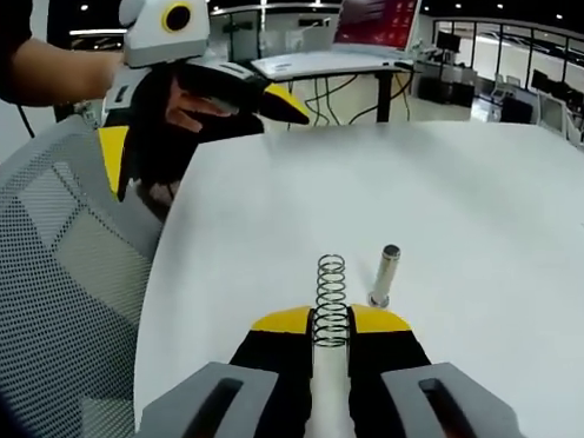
point 464,21 distance to camera - 343.2 centimetres.
the bench at 500,227 depth estimate - 21.7 centimetres.
foreground pick, the upright pin at 383,276 vs point 325,44 - The upright pin at 383,276.
point 446,261 depth (from camera) - 19.8 centimetres.
point 495,79 camera range - 344.6 centimetres.
